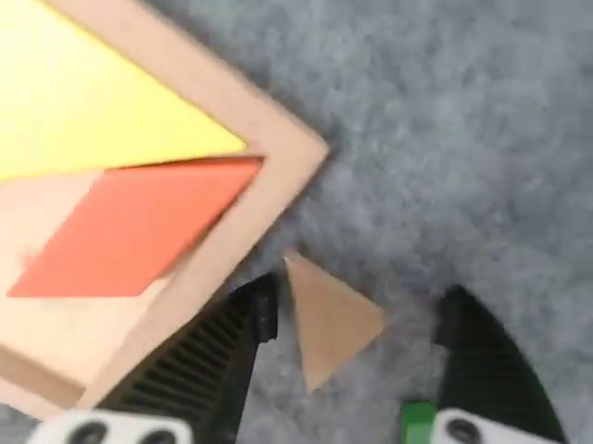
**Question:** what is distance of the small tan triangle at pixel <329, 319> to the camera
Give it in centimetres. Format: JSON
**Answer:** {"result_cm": 11.5}

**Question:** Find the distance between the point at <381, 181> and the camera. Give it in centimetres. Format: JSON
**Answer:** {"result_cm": 10.5}

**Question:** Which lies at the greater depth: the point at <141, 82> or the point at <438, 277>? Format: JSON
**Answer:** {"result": "point at <438, 277>"}

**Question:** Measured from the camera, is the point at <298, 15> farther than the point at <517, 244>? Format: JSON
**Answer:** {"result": false}

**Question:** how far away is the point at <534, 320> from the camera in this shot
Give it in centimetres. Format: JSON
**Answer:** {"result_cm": 12.4}

